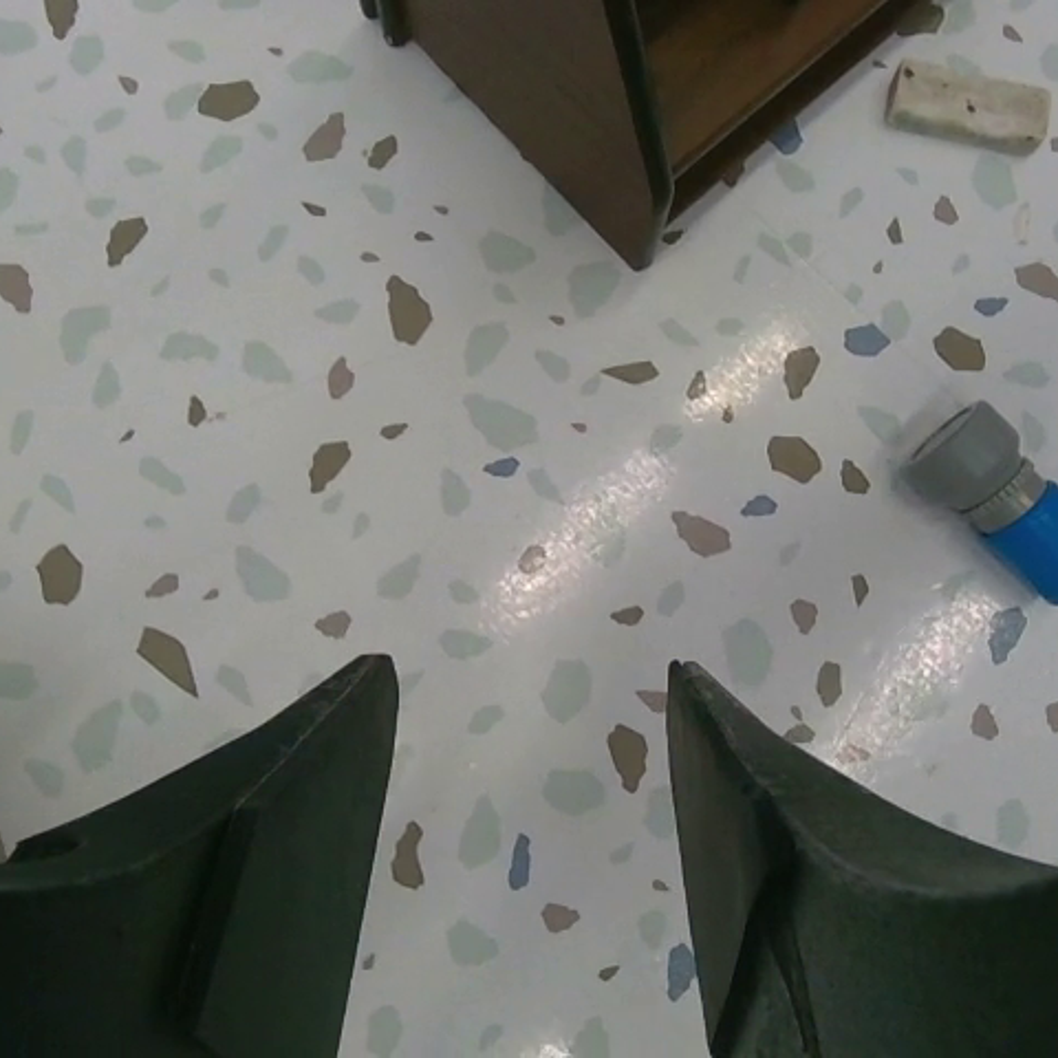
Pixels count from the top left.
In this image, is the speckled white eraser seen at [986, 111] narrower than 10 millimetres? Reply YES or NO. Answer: NO
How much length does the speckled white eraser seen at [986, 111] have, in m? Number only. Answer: 0.056
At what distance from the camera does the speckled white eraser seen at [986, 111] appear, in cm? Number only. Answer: 29.7
